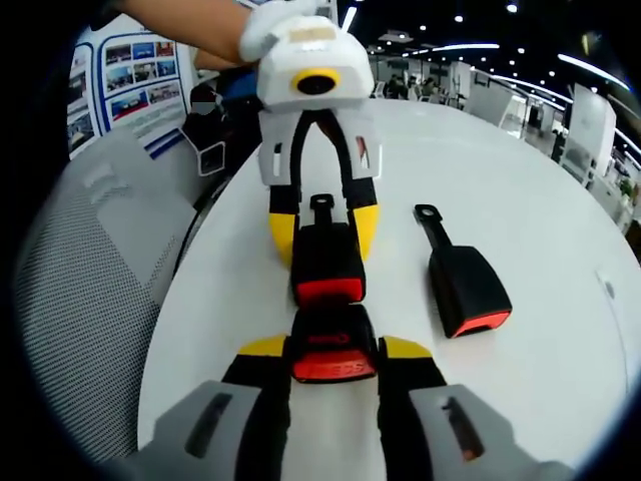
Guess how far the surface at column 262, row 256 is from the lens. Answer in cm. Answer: 19.8
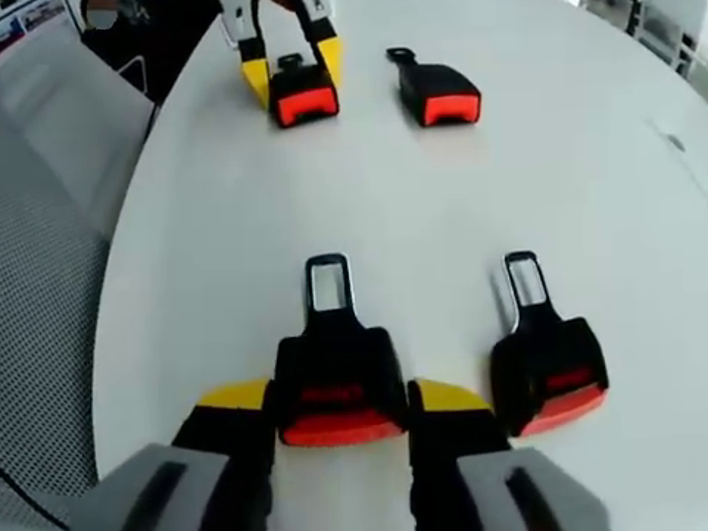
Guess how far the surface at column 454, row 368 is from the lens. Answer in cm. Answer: 13.4
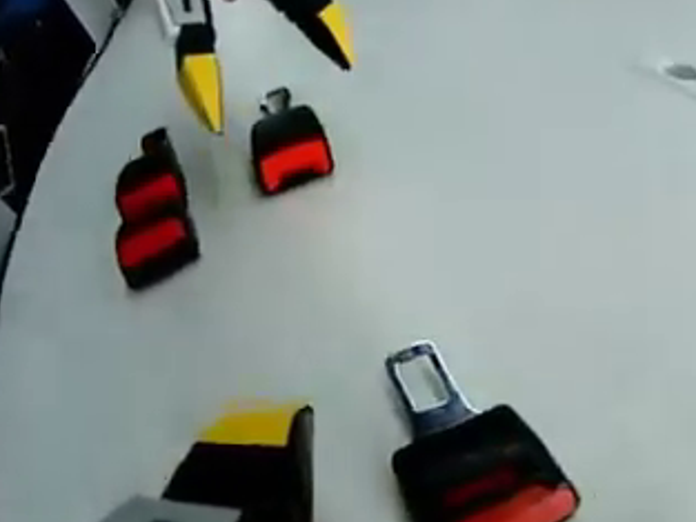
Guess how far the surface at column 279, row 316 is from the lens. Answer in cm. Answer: 23.5
